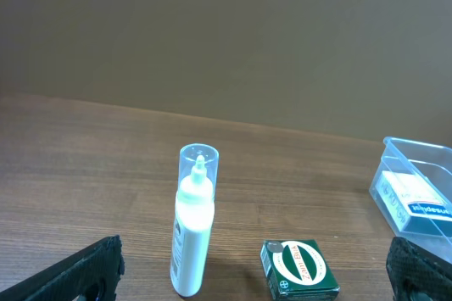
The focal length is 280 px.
**Question:** Taking the small green box at (302, 282) as the reference point, is the bottle to the right or to the left in the picture?
**Answer:** left

**Question:** If the goal is to widen the gap to the small green box at (302, 282), should the gripper travel up or down in the image?
**Answer:** up

**Question:** Which is it in the photo: is the small green box at (302, 282) up or down from the bottle?
**Answer:** down

